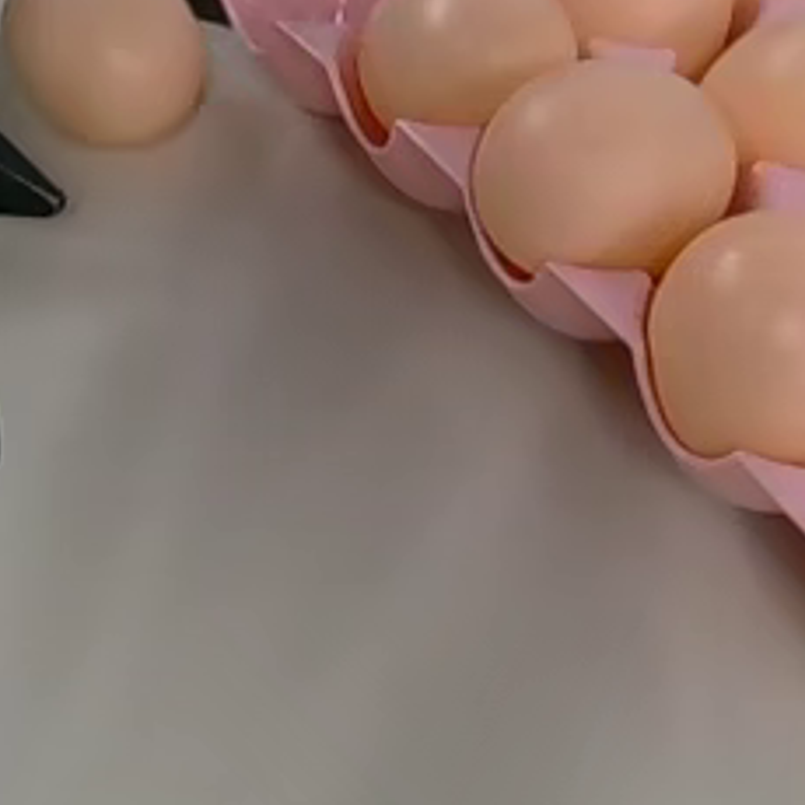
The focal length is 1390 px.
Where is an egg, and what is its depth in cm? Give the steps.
Location: (607, 162)
Edges: (474, 166), (736, 166)
Size in pixels = 736 - 474 = 262 px
Physical size ≈ 4.8 cm
Depth = focal length × physical size / size in pixels = 1390 × 4.8 / 262 = 25.5 cm
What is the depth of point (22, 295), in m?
0.291
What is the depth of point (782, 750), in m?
0.221
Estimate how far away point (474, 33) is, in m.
0.271
